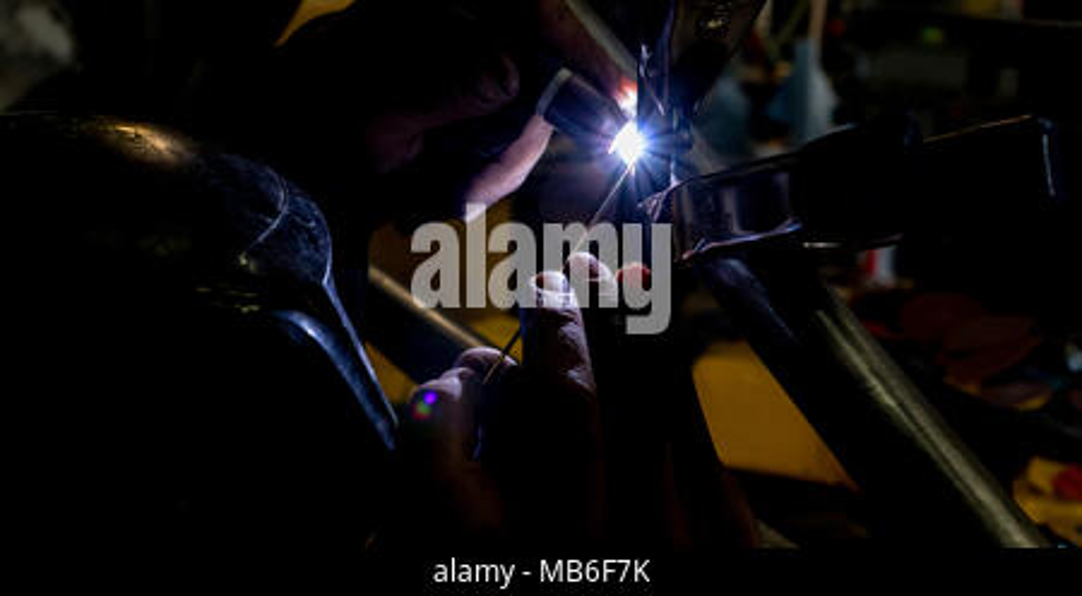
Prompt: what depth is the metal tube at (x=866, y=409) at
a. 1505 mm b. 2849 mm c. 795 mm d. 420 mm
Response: d. 420 mm

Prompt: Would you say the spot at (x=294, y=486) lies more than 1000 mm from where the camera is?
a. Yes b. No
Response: b. No

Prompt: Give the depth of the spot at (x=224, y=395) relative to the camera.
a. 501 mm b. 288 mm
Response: a. 501 mm

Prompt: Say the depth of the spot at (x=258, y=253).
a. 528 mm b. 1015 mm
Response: a. 528 mm

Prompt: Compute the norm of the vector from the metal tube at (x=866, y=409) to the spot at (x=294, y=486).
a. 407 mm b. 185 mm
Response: a. 407 mm

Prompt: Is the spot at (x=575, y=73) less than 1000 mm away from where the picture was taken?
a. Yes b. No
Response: a. Yes

